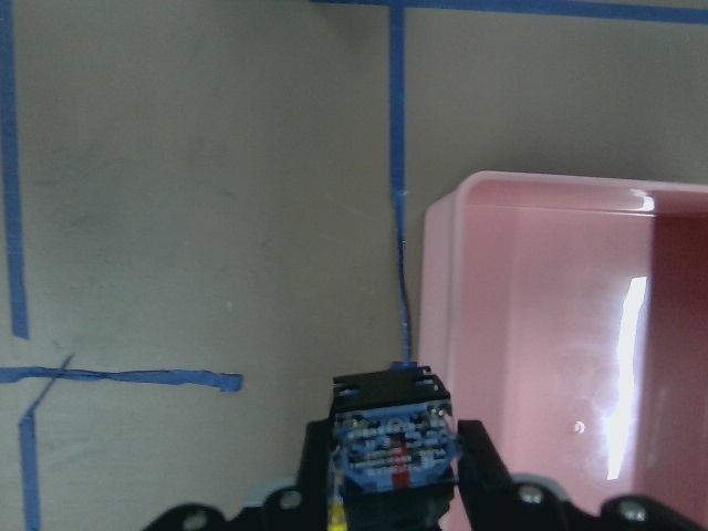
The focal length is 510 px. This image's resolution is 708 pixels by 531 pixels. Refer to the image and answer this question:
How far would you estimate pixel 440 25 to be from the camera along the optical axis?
1.074 feet

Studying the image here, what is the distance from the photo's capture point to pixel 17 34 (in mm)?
305

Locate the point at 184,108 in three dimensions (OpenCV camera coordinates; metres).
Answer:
(-0.106, -0.098, 0.317)

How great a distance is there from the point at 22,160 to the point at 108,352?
12.8 centimetres

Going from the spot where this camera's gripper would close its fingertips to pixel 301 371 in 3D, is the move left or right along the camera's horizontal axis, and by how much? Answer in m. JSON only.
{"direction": "left", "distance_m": 0.048}

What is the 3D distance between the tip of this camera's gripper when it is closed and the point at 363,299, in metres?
0.18

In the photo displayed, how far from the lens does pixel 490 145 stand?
13.27 inches

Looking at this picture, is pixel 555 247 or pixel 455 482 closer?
pixel 455 482

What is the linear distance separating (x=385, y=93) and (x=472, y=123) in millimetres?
60

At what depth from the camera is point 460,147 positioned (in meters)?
0.34

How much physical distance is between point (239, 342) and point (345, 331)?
69 mm

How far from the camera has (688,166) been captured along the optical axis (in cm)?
35.1

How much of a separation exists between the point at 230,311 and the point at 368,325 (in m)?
0.09

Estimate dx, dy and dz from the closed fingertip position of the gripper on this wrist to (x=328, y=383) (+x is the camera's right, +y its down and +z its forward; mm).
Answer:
(-30, 19, 181)

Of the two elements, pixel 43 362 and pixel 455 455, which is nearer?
pixel 455 455

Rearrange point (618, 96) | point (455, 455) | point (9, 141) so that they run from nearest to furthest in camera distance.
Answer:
1. point (455, 455)
2. point (9, 141)
3. point (618, 96)

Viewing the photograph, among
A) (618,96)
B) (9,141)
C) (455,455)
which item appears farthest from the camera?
(618,96)

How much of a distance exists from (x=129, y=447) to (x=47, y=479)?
0.185 ft

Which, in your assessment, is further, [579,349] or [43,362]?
[579,349]

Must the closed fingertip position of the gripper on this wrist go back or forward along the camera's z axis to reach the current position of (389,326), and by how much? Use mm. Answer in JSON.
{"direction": "forward", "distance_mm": 182}

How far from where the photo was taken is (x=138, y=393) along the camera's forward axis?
0.33 m

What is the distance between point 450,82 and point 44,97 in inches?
9.87

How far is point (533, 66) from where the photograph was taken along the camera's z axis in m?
0.34

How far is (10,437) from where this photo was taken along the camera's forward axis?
32.5 cm

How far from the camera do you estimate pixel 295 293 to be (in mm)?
334

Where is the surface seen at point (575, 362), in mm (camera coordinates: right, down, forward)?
(153, 66, 356)

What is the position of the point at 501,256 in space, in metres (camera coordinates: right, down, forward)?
(0.098, -0.008, 0.345)
